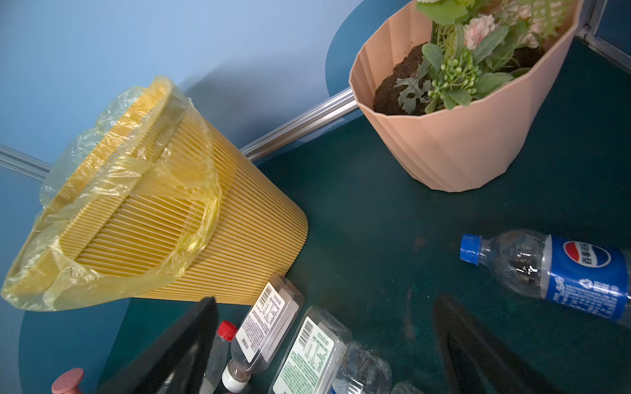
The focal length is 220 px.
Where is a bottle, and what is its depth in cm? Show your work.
Pixel: (575, 274)
Edge pixels: (541, 298), (560, 238)
Span in the image = sqrt((560 - 541)^2 + (298 - 238)^2) = 63 px
Physical span ≈ 5.5 cm
Distance = focal length * physical span / span in the image = 220 * 5.5 / 63 = 19.2 cm
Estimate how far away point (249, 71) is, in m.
0.424
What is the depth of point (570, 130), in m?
0.281
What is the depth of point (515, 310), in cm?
23.4
